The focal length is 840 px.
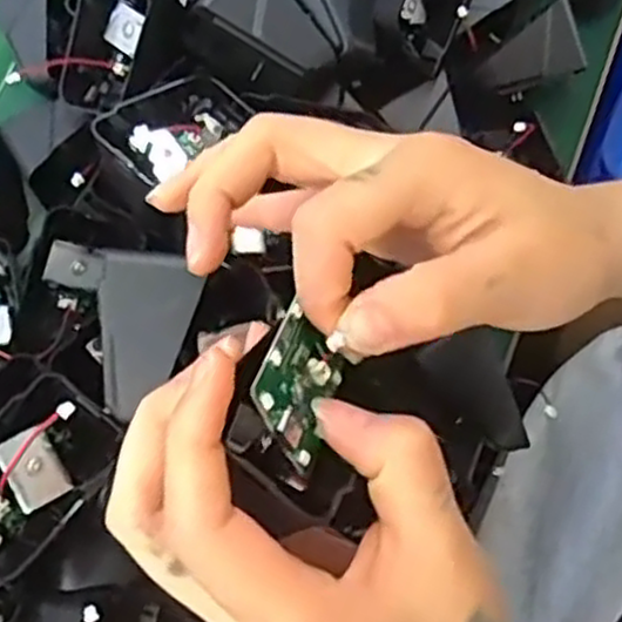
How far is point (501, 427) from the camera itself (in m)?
0.39

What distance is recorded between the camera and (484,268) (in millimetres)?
237

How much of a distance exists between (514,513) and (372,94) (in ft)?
0.77

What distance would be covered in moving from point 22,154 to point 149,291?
0.13m

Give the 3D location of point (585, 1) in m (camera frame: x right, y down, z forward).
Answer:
(0.151, -0.171, 0.459)

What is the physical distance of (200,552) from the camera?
0.665 feet

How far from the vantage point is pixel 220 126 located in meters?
0.38

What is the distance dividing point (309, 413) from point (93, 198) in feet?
0.53

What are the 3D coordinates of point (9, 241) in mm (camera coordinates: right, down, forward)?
(-151, -35, 417)

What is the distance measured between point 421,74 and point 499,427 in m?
0.17

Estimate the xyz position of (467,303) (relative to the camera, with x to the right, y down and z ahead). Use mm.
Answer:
(43, -3, 235)

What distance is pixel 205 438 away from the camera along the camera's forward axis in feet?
0.67

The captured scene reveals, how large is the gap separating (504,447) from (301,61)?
19.9 cm

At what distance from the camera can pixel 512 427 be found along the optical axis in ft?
1.27

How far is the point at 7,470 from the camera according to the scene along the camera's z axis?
31.4 cm

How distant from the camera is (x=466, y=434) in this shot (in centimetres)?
40.0

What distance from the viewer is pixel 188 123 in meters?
0.37
